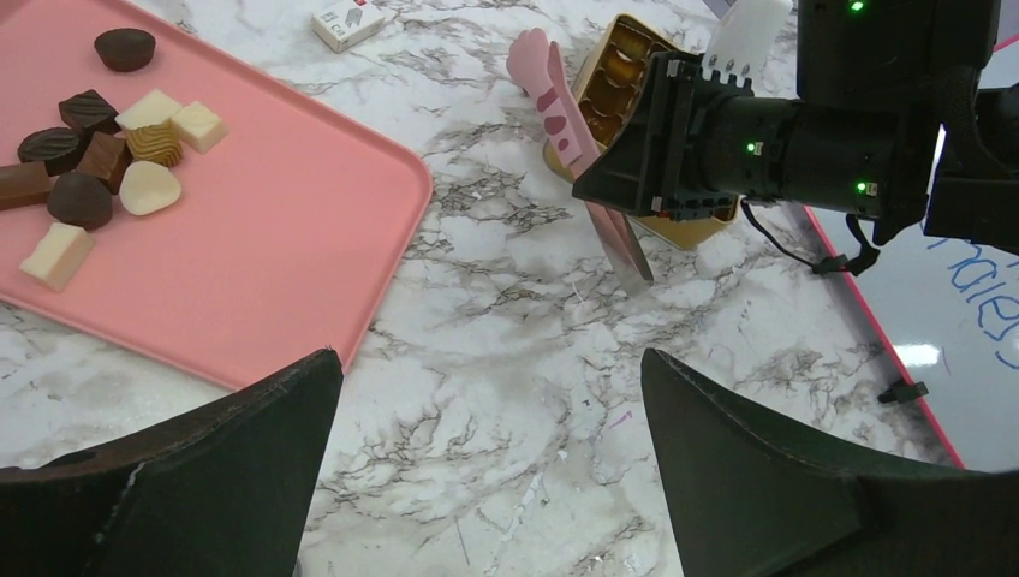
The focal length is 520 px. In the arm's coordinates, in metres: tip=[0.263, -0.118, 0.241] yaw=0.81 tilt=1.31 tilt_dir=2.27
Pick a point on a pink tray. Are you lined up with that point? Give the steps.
Pink tray: pixel (264, 228)
Where the gripper would land, going straight down: (374, 455)
Gap right in the image ≈ -0.092 m
Gap up in the image ≈ 0.149 m
Image right, in the arm's axes = (cos(yaw), sin(yaw)) = (cos(0.81), sin(0.81)) = (0.689, 0.724)
Image up, in the arm's axes = (-sin(yaw), cos(yaw)) = (-0.724, 0.689)
Move = gap right × image right + gap up × image up = -0.092 × (0.689, 0.724) + 0.149 × (-0.724, 0.689) = (-0.171, 0.036) m
Target = tip + move = (0.263, -0.118) + (-0.171, 0.036) = (0.092, -0.082) m
Length of the move = √((-0.171)² + 0.036²) = 0.175 m
Lined up (within 0.02 m)? 0.175 ≥ 0.02, so no
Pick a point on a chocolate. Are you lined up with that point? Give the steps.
Chocolate: pixel (102, 156)
Where the gripper would land, going straight down: (374, 455)
Gap right in the image ≈ -0.190 m
Gap up in the image ≈ 0.170 m
Image right, in the arm's axes = (cos(yaw), sin(yaw)) = (cos(0.81), sin(0.81)) = (0.689, 0.724)
Image up, in the arm's axes = (-sin(yaw), cos(yaw)) = (-0.724, 0.689)
Move = gap right × image right + gap up × image up = -0.190 × (0.689, 0.724) + 0.170 × (-0.724, 0.689) = (-0.254, -0.020) m
Target = tip + move = (0.263, -0.118) + (-0.254, -0.020) = (0.009, -0.138) m
Length of the move = √((-0.254)² + (-0.020)²) = 0.255 m
Lined up (within 0.02 m)? 0.255 ≥ 0.02, so no
